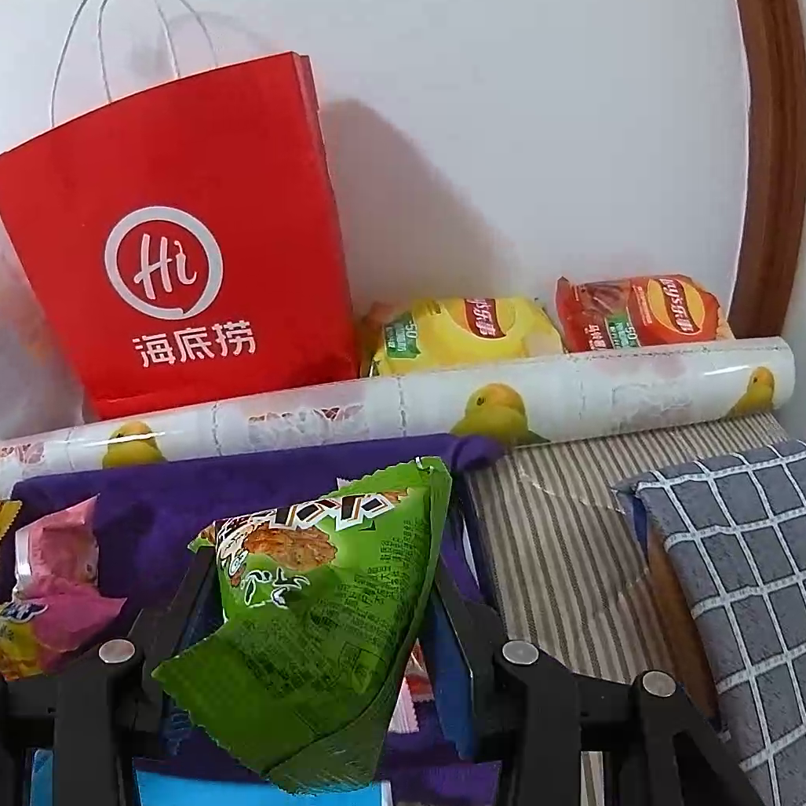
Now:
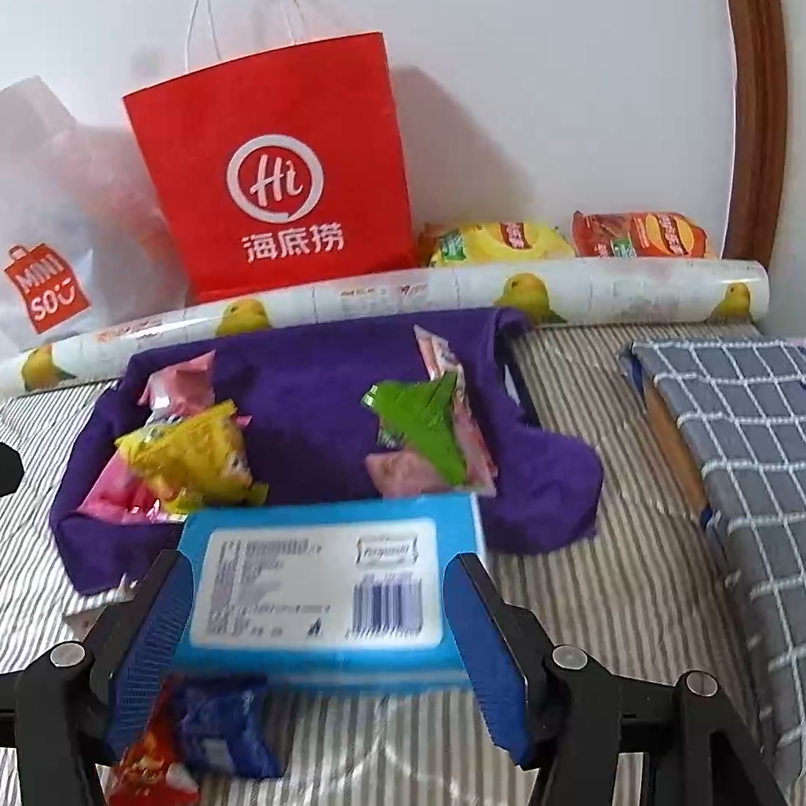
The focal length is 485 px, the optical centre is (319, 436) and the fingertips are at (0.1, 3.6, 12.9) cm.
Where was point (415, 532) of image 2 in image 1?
out of view
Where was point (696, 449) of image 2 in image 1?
[714, 653]
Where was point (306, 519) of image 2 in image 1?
[162, 799]
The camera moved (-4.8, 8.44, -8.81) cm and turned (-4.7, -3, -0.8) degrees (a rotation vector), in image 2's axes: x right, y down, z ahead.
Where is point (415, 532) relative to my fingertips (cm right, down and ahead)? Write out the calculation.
In image 1: out of view, so can't triangulate
Depth ≈ 22.3 cm
Right of the camera ≈ 4.5 cm
Down from the camera ≈ 4.6 cm
From the fingertips = (right, down, depth) − fingertips = (4.5, 4.6, 22.3) − (0.1, 3.6, 12.9) = (4.4, 1.0, 9.4) cm
Is that point where the fingertips would close? no
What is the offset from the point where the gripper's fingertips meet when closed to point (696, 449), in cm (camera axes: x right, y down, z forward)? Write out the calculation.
In image 1: (714, 653)
Lens distortion: too large to triangulate
Depth ≈ 23.9 cm
Right of the camera ≈ 23.9 cm
Down from the camera ≈ 0.8 cm
From the fingertips = (right, down, depth) − fingertips = (23.9, 0.8, 23.9) − (0.1, 3.6, 12.9) = (23.8, -2.8, 11.0) cm
Is that point where the fingertips would close? no
